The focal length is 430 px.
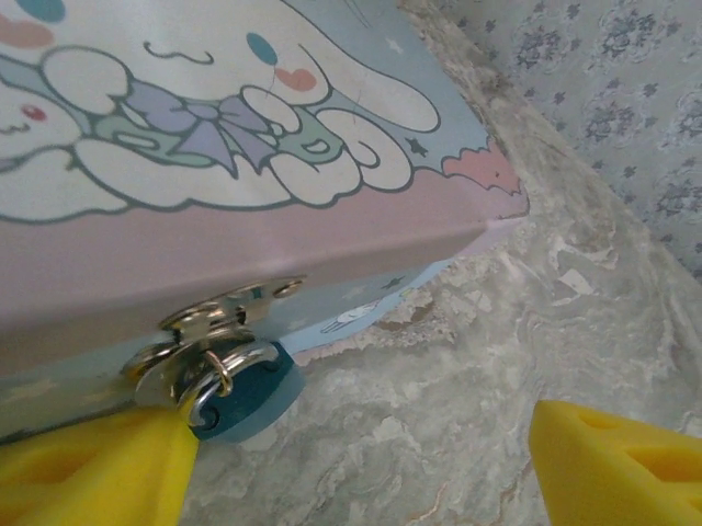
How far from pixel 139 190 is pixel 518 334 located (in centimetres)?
19.8

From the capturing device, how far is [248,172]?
0.061 meters

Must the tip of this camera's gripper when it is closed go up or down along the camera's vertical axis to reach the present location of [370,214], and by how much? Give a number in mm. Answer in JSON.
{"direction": "up", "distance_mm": 43}

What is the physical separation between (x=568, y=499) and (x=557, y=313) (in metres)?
0.183

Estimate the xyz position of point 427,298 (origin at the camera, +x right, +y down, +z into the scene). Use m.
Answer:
(0.031, 0.015, 0.187)

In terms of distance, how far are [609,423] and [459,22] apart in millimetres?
545

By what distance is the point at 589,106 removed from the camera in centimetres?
48.0

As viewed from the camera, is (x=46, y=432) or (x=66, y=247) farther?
(x=46, y=432)

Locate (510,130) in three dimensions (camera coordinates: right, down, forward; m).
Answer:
(0.133, -0.114, 0.369)

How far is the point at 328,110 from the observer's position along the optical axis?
3.14 inches

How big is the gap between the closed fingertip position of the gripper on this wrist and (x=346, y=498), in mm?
42

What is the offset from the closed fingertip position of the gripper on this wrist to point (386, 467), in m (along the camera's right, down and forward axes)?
(0.008, 0.028, 0.040)

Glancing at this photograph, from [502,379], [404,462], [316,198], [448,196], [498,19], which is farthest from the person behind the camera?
[498,19]

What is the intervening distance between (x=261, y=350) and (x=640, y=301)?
0.335m

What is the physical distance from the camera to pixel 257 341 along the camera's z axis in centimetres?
8.3

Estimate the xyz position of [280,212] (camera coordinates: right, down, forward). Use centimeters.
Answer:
(-1.1, -0.7, 6.0)

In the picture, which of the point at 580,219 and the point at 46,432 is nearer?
the point at 46,432

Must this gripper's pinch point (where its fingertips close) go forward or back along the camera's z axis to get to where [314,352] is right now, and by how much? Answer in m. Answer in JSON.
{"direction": "forward", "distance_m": 0.048}

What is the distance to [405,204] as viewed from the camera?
0.078 metres

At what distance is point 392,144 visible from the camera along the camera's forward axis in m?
0.086

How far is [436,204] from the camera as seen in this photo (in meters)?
0.083

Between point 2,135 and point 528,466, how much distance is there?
18.5cm

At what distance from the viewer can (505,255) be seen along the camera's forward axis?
0.246m

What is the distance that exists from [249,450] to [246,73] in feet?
0.302

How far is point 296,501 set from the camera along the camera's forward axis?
0.113m

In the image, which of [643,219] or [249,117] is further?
[643,219]

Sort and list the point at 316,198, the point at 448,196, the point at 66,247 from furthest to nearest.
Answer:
the point at 448,196 → the point at 316,198 → the point at 66,247
